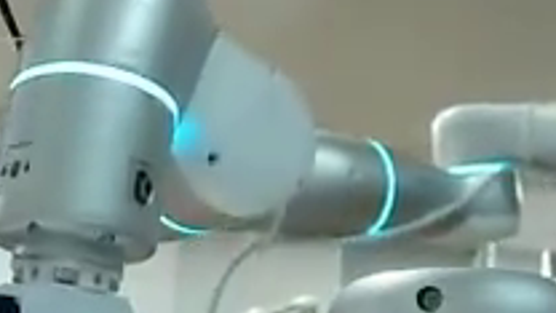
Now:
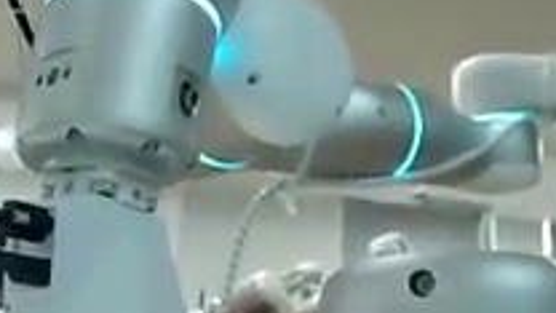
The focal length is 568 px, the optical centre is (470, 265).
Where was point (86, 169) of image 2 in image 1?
[49, 258]
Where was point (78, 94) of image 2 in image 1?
[38, 188]
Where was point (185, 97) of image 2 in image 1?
[140, 187]
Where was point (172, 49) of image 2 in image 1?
[126, 141]
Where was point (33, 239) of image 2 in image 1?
out of view
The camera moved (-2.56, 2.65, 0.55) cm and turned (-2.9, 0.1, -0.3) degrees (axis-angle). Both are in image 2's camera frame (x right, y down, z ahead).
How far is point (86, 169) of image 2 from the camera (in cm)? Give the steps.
Same point in image 1: (49, 258)
Lens distortion: too large to triangulate
Estimated depth ≈ 20.2 cm
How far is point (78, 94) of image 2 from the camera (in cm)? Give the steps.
Same point in image 1: (38, 188)
Lens distortion: too large to triangulate
Estimated depth ≈ 18.6 cm
